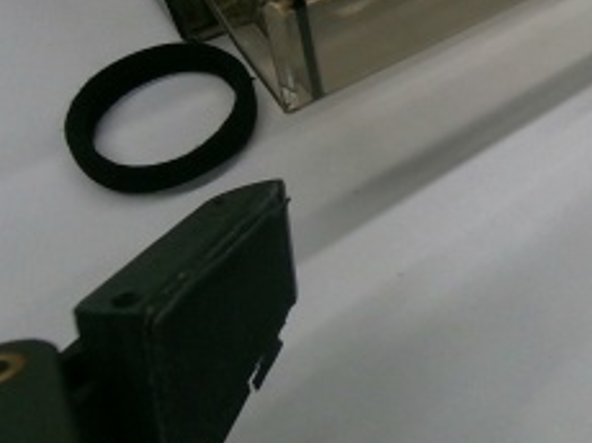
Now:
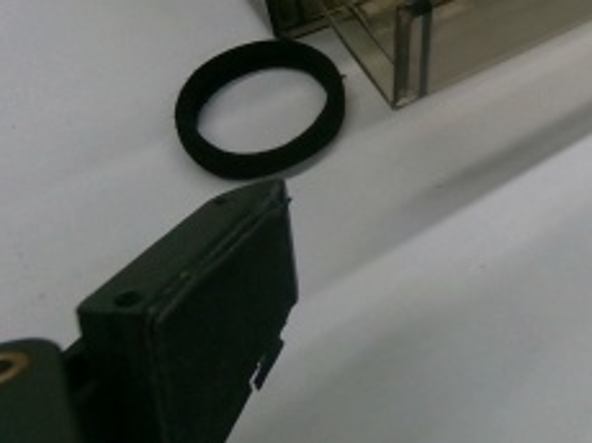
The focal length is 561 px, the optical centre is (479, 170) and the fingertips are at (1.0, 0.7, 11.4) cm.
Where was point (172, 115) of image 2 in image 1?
[62, 128]
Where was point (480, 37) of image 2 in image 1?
[383, 31]
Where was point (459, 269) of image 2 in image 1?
[376, 279]
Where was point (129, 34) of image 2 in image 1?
[22, 42]
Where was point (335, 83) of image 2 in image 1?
[246, 87]
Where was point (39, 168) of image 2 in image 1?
out of view
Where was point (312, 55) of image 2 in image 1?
[221, 57]
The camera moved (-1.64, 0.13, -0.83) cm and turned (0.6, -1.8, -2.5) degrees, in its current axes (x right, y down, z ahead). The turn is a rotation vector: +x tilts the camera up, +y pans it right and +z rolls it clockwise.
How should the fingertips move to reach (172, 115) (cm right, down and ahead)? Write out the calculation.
In image 1: (62, 128)
Lens distortion: small
Without the rotation = (62, 128) rotated by (-0.6, 1.8, 2.5) degrees = (91, 117)
Shift in x = 91 - 172 = -81 px
Pixels from centre = 91 - 479 = -388 px
Depth = (focal length * move right - pixels from centre * move ahead) / shift = (561 * (-1.64) - (-388) * (-0.83)) / (-81) = (-920.04 - 322.04) / (-81) = -1242.08 / (-81) = 15.3 cm
Right of the camera = (x - centre x) * depth / focal length = (172 - 479) * 15.3 / 561 = -8.4 cm
Down from the camera = (y - centre y) * depth / focal length = (115 - 170) * 15.3 / 561 = -1.5 cm
From the fingertips = (right, down, depth) - fingertips = (-8.4, -1.5, 15.3) - (1.0, 0.7, 11.4) = (-9.4, -2.2, 3.9) cm
Would the fingertips close on that exact spot? no
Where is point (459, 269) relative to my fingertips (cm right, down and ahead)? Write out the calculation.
In image 1: (376, 279)
Lens distortion: small
Without the rotation = (376, 279) rotated by (-0.6, 1.8, 2.5) degrees = (389, 280)
Shift in x = 389 - 459 = -70 px
Pixels from centre = 389 - 479 = -90 px
Depth = (focal length * move right - pixels from centre * move ahead) / shift = (561 * (-1.64) - (-90) * (-0.83)) / (-70) = (-920.04 - 74.7) / (-70) = -994.74 / (-70) = 14.2 cm
Right of the camera = (x - centre x) * depth / focal length = (459 - 479) * 14.2 / 561 = -0.5 cm
Down from the camera = (y - centre y) * depth / focal length = (269 - 170) * 14.2 / 561 = 2.5 cm
From the fingertips = (right, down, depth) - fingertips = (-0.5, 2.5, 14.2) - (1.0, 0.7, 11.4) = (-1.5, 1.8, 2.8) cm
Would the fingertips close on that exact spot? no
